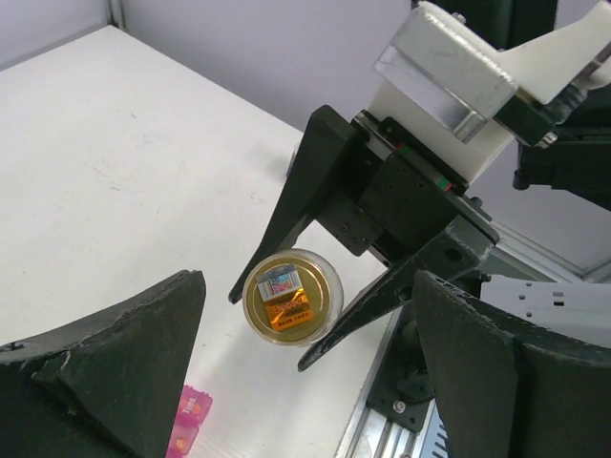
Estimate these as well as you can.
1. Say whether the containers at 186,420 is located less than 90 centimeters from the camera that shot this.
yep
